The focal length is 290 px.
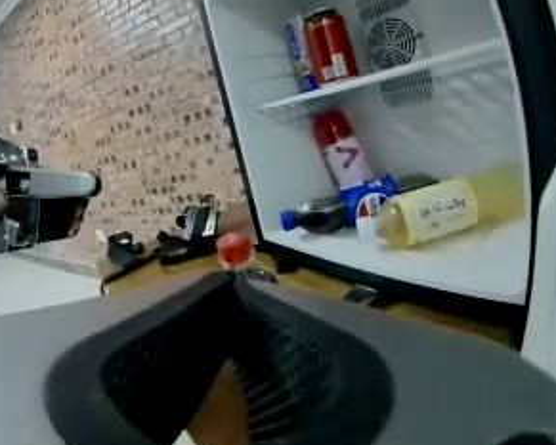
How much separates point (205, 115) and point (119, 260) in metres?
0.923

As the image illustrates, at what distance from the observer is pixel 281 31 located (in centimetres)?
45.3

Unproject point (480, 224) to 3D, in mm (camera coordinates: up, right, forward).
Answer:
(-15, 246, 333)

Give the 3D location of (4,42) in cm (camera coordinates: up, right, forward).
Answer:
(151.7, -258.8, 161.8)

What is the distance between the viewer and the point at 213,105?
128.2cm

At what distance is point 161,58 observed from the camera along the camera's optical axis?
1252mm

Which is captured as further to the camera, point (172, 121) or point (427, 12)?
point (172, 121)

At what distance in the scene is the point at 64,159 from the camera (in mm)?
1832

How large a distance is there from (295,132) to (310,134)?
0.124 feet

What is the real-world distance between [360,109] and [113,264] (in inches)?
24.83

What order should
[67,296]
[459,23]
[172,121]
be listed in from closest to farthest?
[459,23] → [172,121] → [67,296]

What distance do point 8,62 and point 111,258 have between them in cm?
274.1

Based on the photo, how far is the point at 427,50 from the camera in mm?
361

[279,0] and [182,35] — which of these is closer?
[279,0]

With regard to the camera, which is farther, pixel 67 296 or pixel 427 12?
pixel 67 296

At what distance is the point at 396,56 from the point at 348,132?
155mm

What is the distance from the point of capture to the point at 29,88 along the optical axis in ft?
5.563

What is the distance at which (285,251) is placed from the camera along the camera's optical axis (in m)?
0.476

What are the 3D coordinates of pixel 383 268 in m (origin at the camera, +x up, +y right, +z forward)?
(-0.056, 0.121, 0.346)

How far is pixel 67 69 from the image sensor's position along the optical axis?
1.481m

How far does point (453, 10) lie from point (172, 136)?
1.400 m

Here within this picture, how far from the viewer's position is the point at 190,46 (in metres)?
1.183

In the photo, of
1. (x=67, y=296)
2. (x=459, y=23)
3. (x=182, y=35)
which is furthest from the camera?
(x=67, y=296)
